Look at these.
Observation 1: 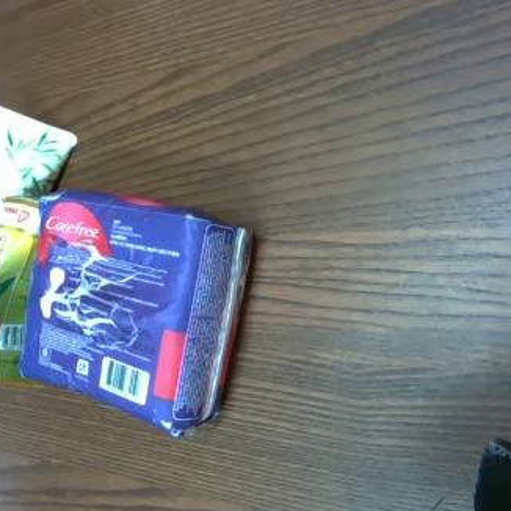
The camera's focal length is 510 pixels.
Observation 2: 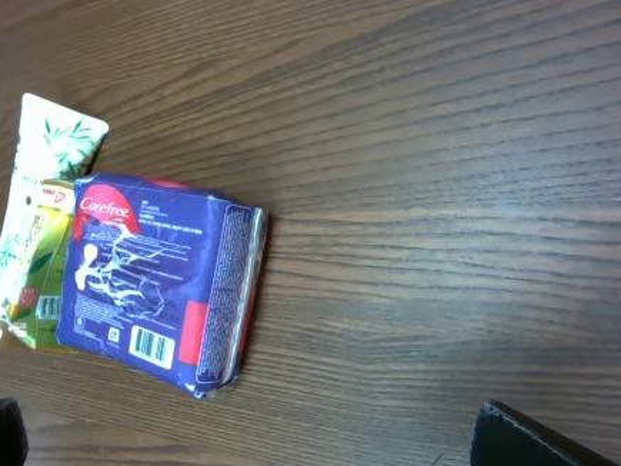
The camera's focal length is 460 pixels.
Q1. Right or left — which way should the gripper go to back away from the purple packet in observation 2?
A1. right

